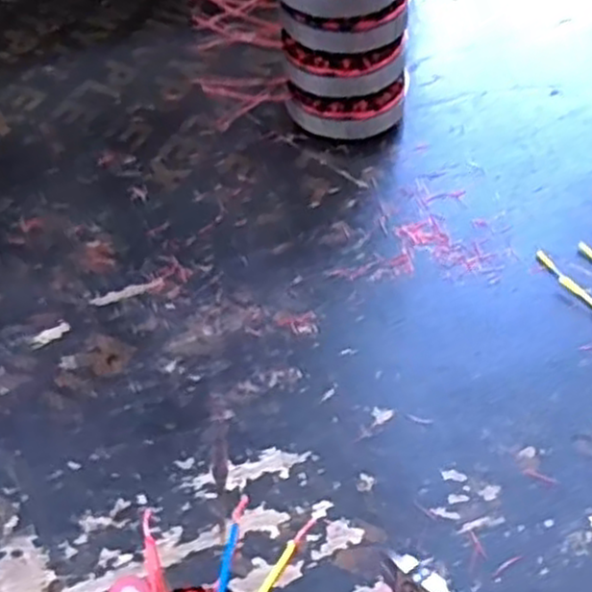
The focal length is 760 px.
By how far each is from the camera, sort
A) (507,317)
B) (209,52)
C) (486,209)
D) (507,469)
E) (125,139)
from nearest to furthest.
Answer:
(507,469)
(507,317)
(486,209)
(125,139)
(209,52)

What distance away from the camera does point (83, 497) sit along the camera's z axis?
1.296 ft

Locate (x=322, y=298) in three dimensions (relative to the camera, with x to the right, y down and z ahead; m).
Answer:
(0.017, 0.002, 0.468)

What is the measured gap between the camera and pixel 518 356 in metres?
0.437

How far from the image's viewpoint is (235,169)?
537 mm

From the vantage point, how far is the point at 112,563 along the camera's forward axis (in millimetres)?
373

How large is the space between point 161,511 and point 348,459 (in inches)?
3.87

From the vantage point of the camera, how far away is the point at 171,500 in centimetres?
39.1

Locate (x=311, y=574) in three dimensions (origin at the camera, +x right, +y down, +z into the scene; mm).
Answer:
(8, 134, 365)

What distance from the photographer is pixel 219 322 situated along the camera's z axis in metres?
0.459

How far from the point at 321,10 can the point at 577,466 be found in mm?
307

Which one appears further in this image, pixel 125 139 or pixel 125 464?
pixel 125 139

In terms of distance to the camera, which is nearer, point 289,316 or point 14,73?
point 289,316

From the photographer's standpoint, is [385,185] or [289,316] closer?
[289,316]

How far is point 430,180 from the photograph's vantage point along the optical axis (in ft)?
1.725

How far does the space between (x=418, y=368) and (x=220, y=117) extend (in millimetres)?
256

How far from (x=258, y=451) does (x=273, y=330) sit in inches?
3.10

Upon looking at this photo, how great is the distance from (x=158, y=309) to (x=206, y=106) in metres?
0.193

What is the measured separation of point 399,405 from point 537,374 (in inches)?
3.26

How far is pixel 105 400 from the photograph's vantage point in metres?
0.430

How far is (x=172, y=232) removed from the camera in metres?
0.506

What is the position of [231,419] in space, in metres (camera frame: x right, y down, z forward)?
(-0.035, 0.067, 0.417)

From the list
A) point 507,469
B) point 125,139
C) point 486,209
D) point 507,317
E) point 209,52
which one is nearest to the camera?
point 507,469
